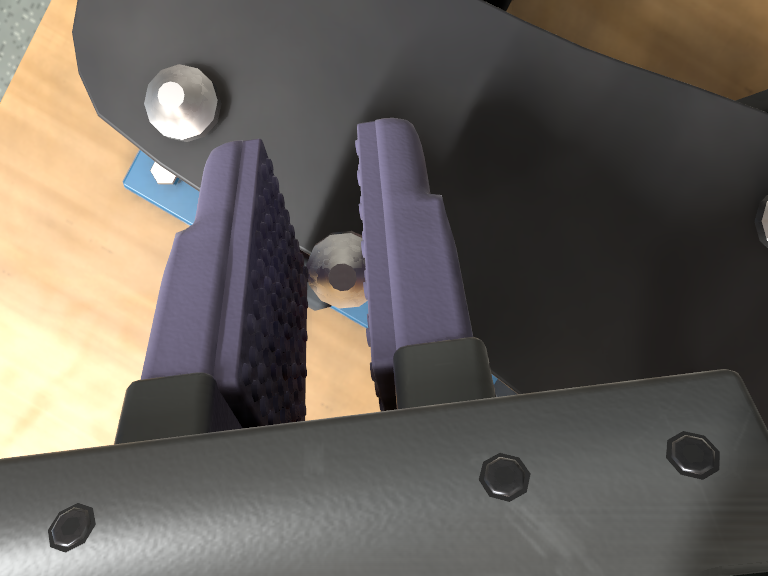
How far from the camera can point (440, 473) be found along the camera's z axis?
0.208 feet

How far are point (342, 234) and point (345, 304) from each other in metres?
0.015

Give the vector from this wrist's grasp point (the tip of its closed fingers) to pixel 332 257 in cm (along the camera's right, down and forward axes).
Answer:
(0.0, 1.0, 0.7)

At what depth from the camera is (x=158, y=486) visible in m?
0.066

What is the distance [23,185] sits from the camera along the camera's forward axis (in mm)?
266

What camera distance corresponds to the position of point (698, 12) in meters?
0.252

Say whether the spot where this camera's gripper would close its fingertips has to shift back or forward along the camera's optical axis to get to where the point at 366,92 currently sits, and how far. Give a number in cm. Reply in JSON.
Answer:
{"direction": "forward", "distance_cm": 2.0}

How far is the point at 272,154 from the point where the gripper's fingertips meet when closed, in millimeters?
30

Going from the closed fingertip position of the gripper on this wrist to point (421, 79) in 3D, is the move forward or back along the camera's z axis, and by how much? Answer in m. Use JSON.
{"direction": "forward", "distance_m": 0.019}

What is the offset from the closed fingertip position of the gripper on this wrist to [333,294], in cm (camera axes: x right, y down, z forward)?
(0.0, 1.8, 0.9)

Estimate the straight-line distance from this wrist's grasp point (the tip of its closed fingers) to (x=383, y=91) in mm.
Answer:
37

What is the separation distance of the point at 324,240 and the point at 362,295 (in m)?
0.014

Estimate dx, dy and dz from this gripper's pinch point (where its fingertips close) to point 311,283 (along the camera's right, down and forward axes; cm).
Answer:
(-0.5, 1.5, 1.2)

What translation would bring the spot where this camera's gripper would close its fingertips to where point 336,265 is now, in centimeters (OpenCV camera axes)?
(0.1, 1.2, 0.5)

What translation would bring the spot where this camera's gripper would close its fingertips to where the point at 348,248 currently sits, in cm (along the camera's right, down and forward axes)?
(0.3, 0.8, 0.8)

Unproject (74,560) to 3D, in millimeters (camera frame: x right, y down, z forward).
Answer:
(-30, 26, 63)

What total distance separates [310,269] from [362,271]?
1.2 cm

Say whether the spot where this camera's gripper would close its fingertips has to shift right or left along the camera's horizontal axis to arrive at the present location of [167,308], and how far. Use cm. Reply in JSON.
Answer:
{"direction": "left", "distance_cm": 1.9}

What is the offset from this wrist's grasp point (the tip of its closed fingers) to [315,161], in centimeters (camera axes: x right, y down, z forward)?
(-0.5, -1.3, 2.1)

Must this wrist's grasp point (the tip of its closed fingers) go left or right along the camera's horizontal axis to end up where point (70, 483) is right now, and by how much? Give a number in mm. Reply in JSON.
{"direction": "left", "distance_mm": 22}
